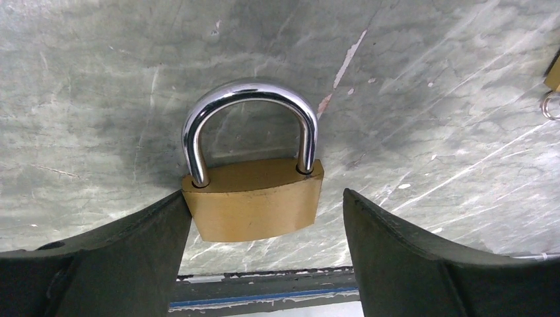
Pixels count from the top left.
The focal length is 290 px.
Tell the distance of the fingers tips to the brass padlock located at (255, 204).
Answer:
1.7 centimeters
